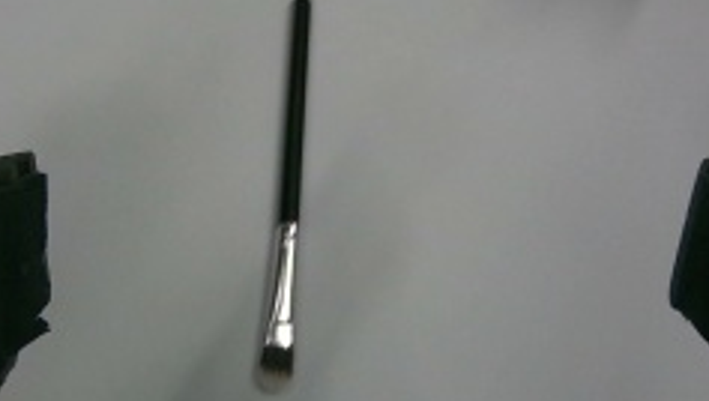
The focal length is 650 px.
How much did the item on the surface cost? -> I can't tell its price from the photo.
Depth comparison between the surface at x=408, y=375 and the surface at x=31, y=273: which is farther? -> The surface at x=408, y=375.
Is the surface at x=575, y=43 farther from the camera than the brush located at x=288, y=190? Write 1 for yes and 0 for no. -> 1
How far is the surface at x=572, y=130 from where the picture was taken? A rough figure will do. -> 0.27 meters.
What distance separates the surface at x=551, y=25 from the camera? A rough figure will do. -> 0.29 meters.
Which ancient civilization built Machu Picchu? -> The Inca
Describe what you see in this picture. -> A slim brush with a black handle and a shiny silver metal section lies on a plain grey surface, with dark gripper jaws at the left and right edges.
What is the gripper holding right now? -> Nothing
